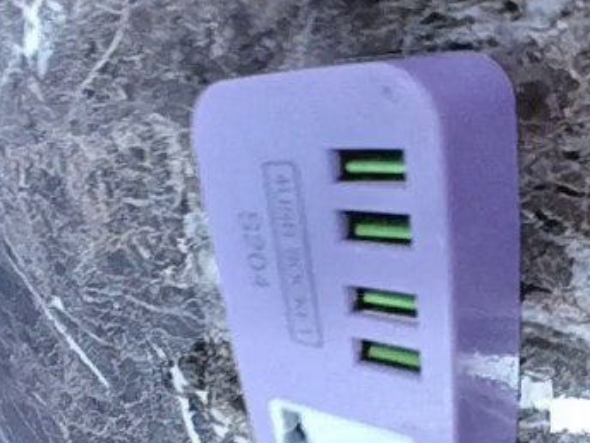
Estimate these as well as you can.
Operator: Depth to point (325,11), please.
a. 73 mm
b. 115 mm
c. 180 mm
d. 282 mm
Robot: b
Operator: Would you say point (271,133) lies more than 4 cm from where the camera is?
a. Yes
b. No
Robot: a
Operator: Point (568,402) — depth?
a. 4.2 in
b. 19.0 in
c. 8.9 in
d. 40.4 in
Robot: a
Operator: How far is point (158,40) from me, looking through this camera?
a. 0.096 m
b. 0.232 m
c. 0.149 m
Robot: c
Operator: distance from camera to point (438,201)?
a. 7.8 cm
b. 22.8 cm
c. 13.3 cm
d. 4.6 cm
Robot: a
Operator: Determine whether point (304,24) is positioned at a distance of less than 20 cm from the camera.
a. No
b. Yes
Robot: b
